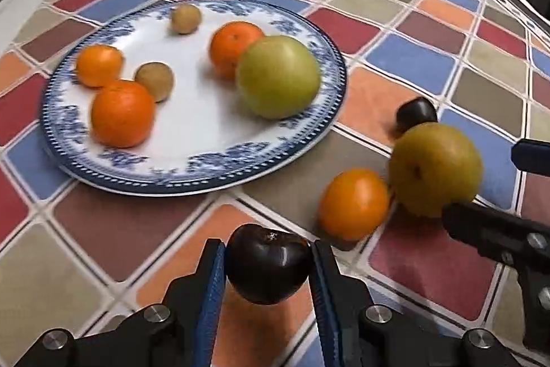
Does the green apple at pixel (278, 75) measure narrower than 3 in?
a: Yes b: No
a
As seen in the frame, should the blue-and-white plate at pixel (207, 144) be carried up or down to reach the green apple at pixel (278, 75)?
a: up b: down
a
